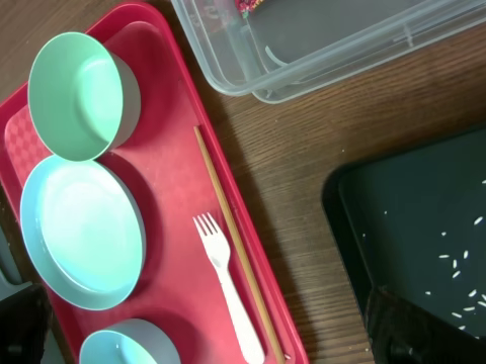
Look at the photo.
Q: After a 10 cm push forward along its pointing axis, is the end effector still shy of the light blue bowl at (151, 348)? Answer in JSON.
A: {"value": true}
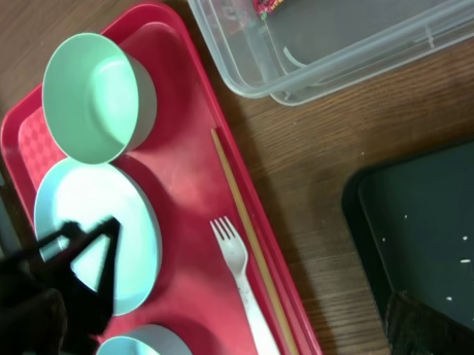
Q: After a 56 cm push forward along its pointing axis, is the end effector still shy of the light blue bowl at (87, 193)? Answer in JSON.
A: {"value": false}
